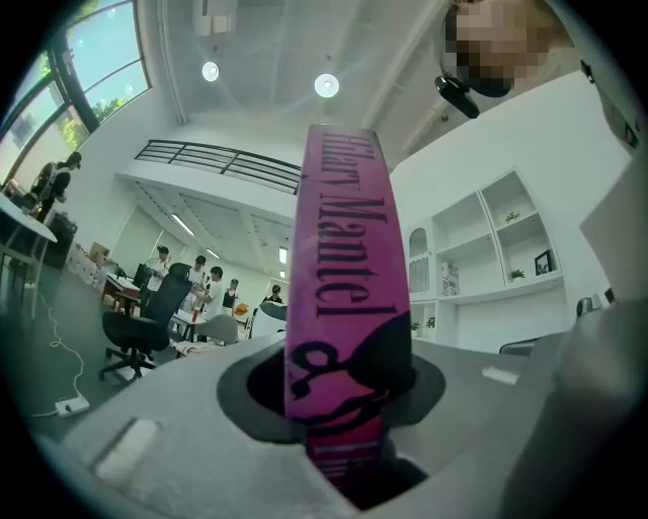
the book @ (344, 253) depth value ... 0.07 metres
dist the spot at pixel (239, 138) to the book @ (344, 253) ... 4.41 metres
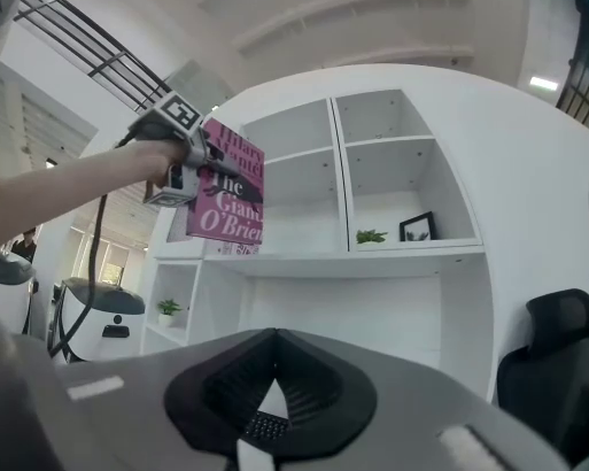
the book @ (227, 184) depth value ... 0.31 metres
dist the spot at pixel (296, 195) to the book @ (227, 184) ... 0.40 metres
